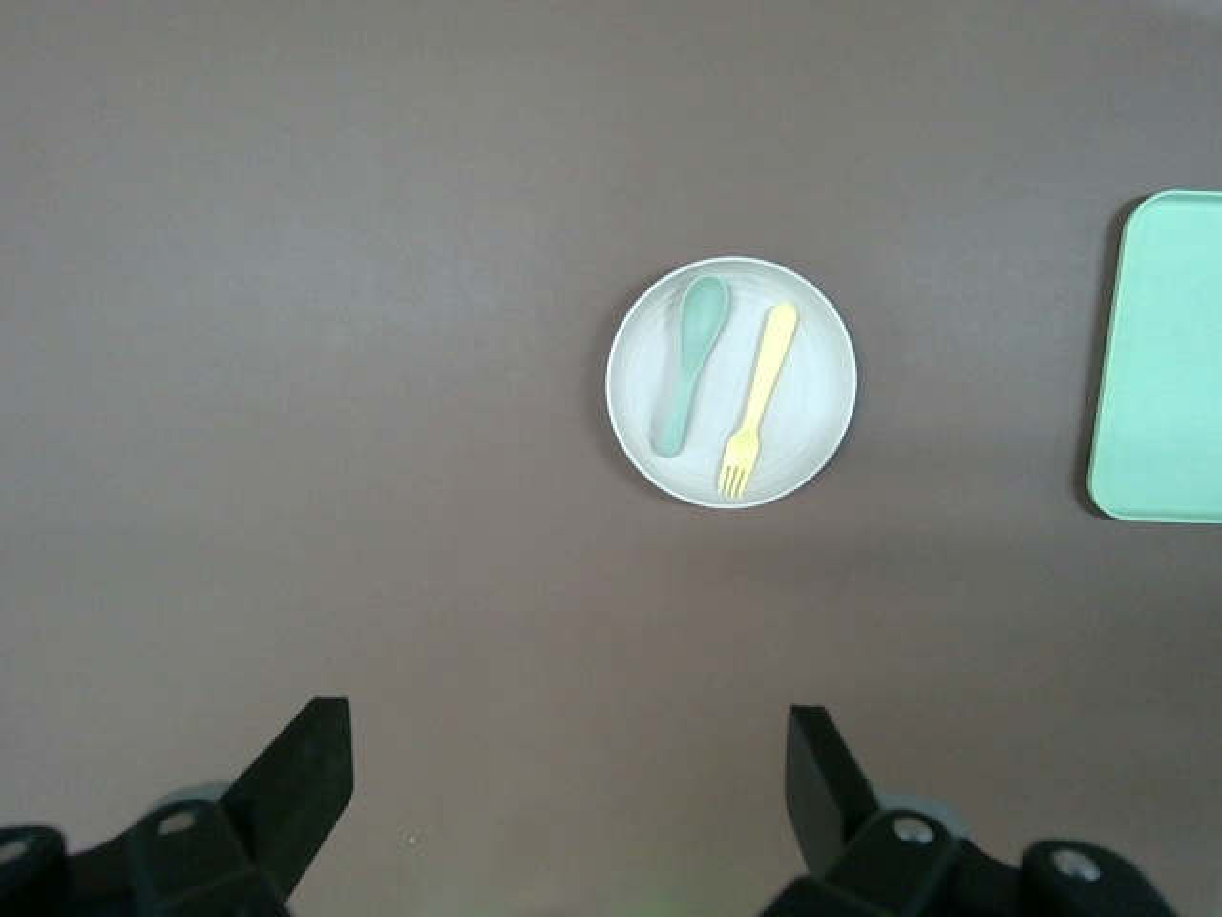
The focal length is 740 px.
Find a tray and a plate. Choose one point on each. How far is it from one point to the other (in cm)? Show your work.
Tray: at (1161, 354), depth ≈ 59.8 cm
Plate: at (640, 413), depth ≈ 61.1 cm
Gap across the image ≈ 42.8 cm
Depth gap = 61.1 - 59.8 = 1.3 cm
Straight-line distance = sqrt(gap across the image^2 + depth gap^2) = sqrt(42.8^2 + 1.3^2) = 42.8 cm
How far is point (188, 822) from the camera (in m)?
0.107
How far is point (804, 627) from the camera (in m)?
0.642
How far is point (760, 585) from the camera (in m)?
0.637
